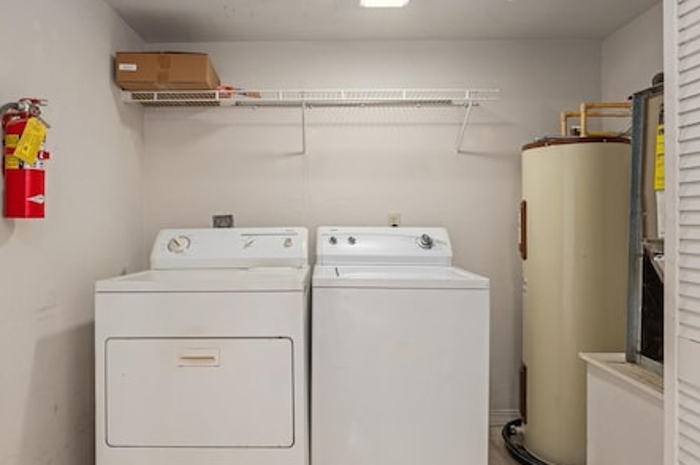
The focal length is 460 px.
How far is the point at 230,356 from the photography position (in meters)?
1.70

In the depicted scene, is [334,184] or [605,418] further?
[334,184]

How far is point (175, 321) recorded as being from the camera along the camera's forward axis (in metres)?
1.69

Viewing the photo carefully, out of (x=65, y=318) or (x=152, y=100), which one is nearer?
(x=65, y=318)

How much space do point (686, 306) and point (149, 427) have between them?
1.70 m

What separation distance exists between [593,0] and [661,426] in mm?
1984

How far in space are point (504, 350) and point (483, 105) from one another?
1492 millimetres

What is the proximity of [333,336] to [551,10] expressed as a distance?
2.01 m

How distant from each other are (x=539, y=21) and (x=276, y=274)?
6.55 ft

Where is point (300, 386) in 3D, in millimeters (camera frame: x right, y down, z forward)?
(-192, 575, 1725)

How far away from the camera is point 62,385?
5.96ft

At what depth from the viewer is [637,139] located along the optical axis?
1.63 meters

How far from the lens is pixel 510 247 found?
2.91 meters

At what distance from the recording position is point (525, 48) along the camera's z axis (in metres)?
2.89

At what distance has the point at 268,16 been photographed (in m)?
2.43

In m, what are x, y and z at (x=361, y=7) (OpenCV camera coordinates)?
(0.05, -1.14, 2.33)

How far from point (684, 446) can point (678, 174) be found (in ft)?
1.92

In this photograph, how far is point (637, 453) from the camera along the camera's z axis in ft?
5.11

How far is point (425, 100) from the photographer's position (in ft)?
8.37

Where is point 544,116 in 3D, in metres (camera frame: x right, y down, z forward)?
(1.16, -0.71, 2.91)

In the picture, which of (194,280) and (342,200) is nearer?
(194,280)
